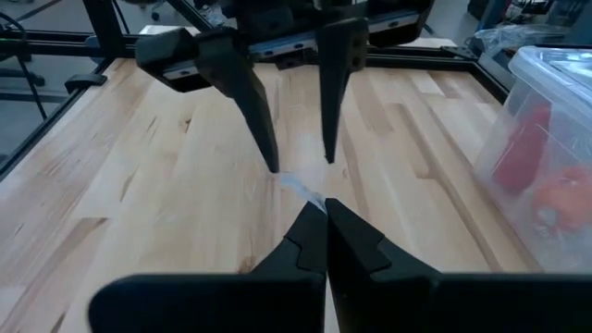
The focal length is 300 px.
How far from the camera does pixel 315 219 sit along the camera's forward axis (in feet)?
0.284

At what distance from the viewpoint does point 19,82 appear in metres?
1.763

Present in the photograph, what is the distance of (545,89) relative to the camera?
272 mm

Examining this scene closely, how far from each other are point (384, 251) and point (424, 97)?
53.6 centimetres

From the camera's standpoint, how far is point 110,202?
328 millimetres

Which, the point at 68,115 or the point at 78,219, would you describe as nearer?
the point at 78,219

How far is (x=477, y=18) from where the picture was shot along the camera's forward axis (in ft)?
10.731

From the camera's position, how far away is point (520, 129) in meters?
0.318

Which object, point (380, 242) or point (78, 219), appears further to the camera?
point (78, 219)

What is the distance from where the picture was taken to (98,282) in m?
0.262

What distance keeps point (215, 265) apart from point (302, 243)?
23.6cm

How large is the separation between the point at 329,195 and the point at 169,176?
193mm

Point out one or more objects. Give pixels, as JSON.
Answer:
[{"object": "bag", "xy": [305, 192]}]

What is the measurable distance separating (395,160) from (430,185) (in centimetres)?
5.6

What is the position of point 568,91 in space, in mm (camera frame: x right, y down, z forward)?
(235, -64, 256)

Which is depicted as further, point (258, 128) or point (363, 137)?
point (363, 137)

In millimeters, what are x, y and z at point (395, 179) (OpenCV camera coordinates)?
(128, 18, 380)

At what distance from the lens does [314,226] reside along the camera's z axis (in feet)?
0.268
